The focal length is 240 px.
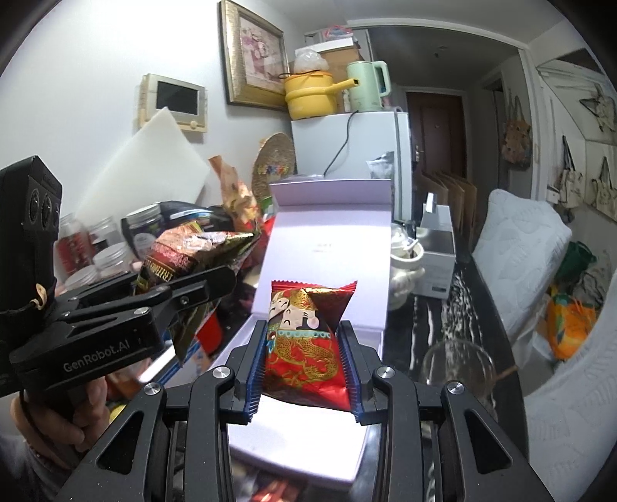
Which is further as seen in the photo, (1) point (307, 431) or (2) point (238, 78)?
(2) point (238, 78)

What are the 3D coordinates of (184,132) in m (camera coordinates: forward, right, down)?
(0.524, -0.329, -0.361)

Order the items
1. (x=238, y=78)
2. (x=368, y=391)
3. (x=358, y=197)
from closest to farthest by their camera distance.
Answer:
(x=368, y=391), (x=358, y=197), (x=238, y=78)

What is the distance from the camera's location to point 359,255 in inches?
14.91

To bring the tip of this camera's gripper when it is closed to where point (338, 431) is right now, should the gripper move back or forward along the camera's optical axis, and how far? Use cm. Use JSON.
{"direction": "forward", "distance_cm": 11.4}

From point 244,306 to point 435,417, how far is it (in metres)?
0.464

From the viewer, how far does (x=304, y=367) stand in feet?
0.284

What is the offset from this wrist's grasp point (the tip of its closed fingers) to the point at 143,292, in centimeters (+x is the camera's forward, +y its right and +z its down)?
(0.4, -10.8, -1.7)

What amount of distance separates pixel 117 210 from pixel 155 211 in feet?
0.560

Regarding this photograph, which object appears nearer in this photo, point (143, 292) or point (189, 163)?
point (143, 292)

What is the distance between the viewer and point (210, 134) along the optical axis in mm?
622

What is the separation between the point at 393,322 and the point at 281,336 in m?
0.378

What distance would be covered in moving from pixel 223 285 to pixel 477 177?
371.2 cm

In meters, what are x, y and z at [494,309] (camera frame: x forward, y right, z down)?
(0.385, 0.412, 0.098)

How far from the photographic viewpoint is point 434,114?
2.666m

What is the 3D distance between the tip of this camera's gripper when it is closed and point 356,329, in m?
0.231

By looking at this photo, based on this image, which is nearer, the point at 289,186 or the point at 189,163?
the point at 289,186

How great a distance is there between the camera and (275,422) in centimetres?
26.5

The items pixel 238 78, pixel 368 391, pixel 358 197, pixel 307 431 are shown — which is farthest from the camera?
pixel 238 78

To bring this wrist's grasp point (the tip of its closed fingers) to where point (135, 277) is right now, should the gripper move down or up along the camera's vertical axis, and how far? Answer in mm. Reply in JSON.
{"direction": "up", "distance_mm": 26}

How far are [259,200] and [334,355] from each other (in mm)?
621

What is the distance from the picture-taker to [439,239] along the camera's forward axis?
0.400 meters

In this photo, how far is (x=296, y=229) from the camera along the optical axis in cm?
43.8

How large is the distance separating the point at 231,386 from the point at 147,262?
0.103m

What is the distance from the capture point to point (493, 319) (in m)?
0.359

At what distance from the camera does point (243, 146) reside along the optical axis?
780 millimetres

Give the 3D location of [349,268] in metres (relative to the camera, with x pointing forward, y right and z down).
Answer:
(0.376, 0.073, 0.008)
